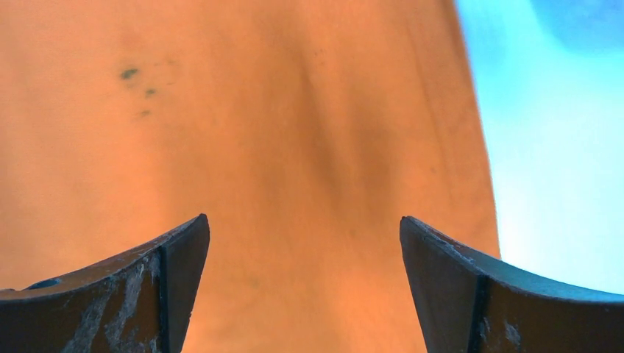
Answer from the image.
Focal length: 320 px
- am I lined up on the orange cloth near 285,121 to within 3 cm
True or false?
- True.
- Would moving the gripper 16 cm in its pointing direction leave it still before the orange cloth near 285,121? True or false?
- False.
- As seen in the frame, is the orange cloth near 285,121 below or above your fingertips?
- Above.
